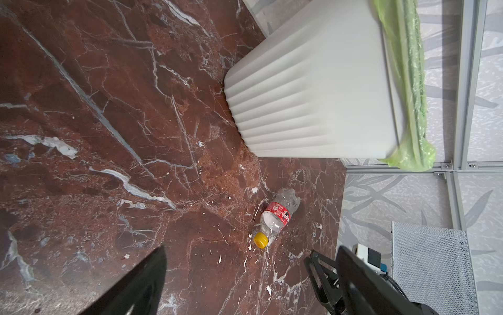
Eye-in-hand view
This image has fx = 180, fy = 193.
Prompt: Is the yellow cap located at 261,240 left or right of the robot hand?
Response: right

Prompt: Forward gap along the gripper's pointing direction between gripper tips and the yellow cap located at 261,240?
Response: roughly 20.3 cm

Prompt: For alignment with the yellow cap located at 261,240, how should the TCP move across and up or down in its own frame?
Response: 2.6 cm to the right, 23.1 cm down

